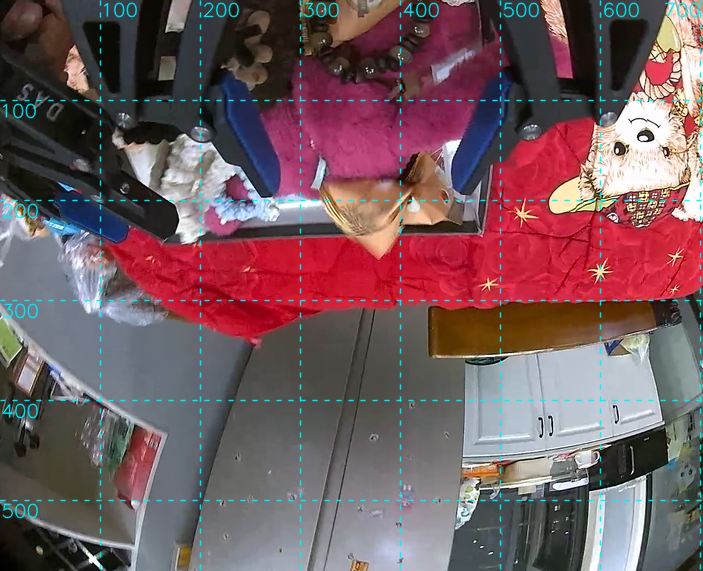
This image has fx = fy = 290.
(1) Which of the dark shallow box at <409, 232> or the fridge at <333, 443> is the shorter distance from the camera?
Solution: dark shallow box
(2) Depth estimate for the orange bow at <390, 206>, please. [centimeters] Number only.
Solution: 14.9
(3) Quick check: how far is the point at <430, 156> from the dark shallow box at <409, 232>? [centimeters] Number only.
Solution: 5.6
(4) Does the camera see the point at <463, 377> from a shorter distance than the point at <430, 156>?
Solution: Nope
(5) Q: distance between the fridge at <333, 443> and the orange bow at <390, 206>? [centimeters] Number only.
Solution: 97.1
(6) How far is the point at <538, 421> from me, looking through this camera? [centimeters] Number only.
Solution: 110.2
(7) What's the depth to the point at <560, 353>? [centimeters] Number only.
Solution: 130.7
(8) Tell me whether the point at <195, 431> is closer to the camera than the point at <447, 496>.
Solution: Nope
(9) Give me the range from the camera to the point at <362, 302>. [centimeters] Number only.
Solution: 33.5
